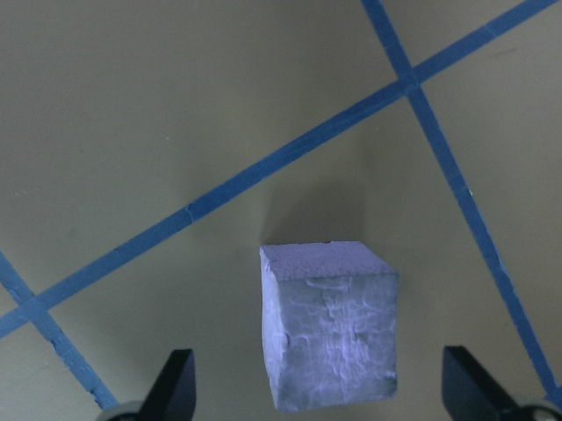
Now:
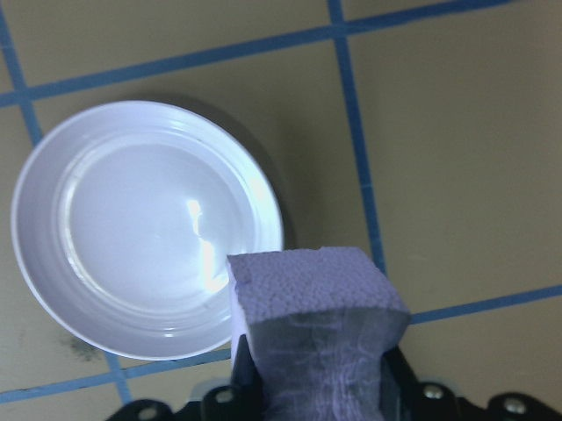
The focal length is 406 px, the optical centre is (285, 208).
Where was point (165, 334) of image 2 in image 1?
out of view
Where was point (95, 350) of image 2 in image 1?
out of view
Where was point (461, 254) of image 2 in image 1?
[90, 163]
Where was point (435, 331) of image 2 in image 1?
[115, 293]
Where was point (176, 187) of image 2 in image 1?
out of view
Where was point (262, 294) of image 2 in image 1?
moved
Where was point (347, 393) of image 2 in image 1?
moved
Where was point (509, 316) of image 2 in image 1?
[218, 229]
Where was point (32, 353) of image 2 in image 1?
out of view
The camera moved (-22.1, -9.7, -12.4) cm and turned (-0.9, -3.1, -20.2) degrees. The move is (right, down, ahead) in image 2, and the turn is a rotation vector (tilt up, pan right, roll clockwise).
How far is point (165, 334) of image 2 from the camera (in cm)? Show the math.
Match in image 1: out of view, so can't triangulate
Estimated depth ≈ 33.3 cm
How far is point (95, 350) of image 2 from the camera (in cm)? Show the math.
Match in image 1: out of view, so can't triangulate
Estimated depth ≈ 34.9 cm
